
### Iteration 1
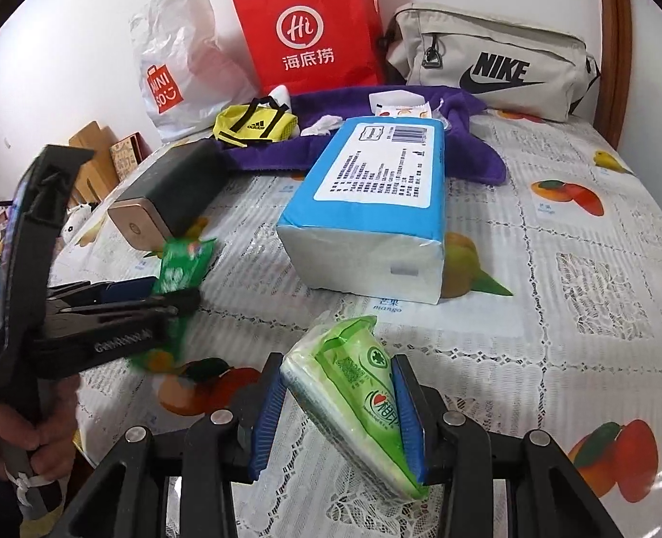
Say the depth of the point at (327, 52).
40.6 cm.
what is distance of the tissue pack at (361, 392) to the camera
9.6 cm.
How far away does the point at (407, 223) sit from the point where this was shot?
13.9 cm.

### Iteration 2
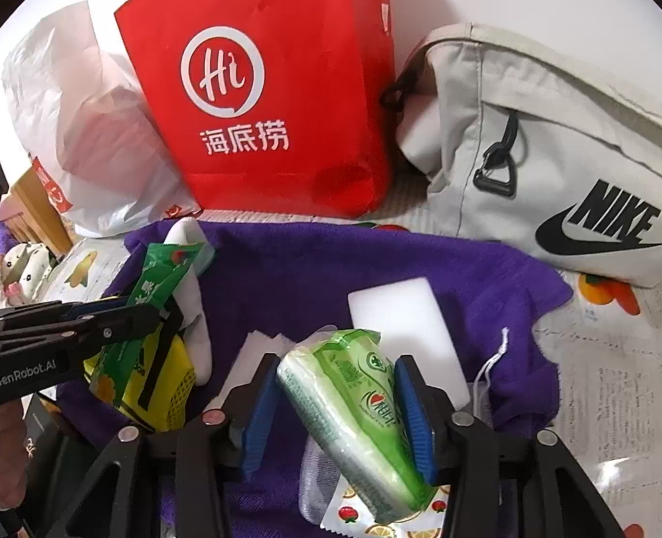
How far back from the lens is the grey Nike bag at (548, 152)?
15.1 cm.
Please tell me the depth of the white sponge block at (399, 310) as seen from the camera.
16.0 cm.
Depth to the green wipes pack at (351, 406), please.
8.9 cm.
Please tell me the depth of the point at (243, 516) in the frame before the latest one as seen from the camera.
10.7 cm.
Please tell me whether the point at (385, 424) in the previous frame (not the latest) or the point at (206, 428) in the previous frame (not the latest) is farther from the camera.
The point at (385, 424) in the previous frame (not the latest).
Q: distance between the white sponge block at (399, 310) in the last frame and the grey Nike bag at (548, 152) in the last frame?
15.4 cm.
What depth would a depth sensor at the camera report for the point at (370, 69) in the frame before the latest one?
41.6 cm.
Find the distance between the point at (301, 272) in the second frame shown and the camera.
23.6 cm.
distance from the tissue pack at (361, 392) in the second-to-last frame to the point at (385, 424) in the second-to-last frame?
1.4 cm.
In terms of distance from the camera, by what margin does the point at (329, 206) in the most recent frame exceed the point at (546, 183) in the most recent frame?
10.6 cm.
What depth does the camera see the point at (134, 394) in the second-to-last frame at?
16.2 cm.
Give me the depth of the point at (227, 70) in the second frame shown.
18.6 cm.
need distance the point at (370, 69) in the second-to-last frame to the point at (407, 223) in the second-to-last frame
42.3 cm.
